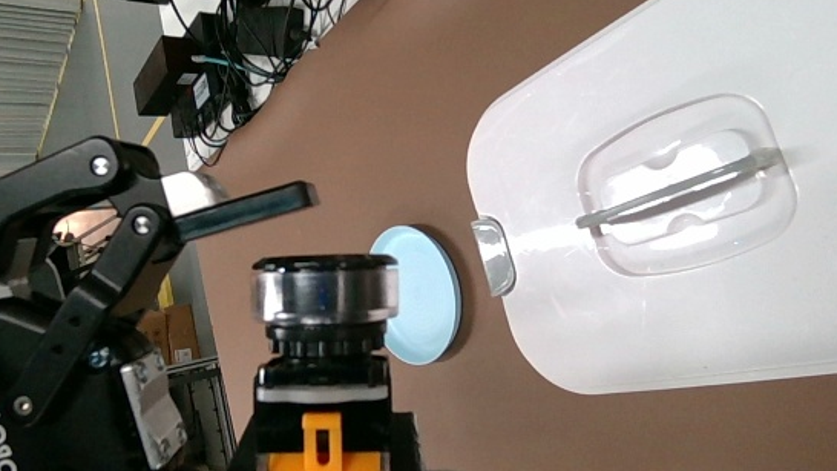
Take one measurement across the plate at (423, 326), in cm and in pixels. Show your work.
True size ~ 17.8 cm
Edge pixels: (408, 225), (430, 362)
Apparent size = sqrt((430 - 408)**2 + (362 - 225)**2) = 139 px
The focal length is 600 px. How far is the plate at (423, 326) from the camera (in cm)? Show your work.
Depth = focal length * true size / apparent size = 600 * 17.8 / 139 = 76.8 cm
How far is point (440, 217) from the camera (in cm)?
74.7
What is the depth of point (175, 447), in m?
0.193
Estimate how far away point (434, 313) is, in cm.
75.2
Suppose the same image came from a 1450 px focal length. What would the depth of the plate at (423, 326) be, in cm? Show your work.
Depth = focal length * true size / apparent size = 1450 * 17.8 / 139 = 185.7 cm
